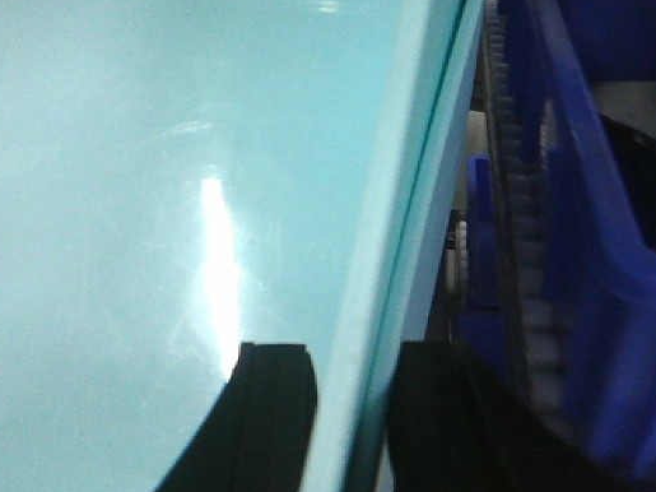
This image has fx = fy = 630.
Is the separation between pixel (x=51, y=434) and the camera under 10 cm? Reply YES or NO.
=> NO
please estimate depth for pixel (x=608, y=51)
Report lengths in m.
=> 0.655 m, roughly.
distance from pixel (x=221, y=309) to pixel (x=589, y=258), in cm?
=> Estimated: 18.9 cm.
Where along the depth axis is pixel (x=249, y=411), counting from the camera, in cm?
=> I'd estimate 9.3 cm.
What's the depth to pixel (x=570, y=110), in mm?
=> Its depth is about 374 mm.
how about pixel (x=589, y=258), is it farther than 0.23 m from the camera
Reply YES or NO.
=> YES
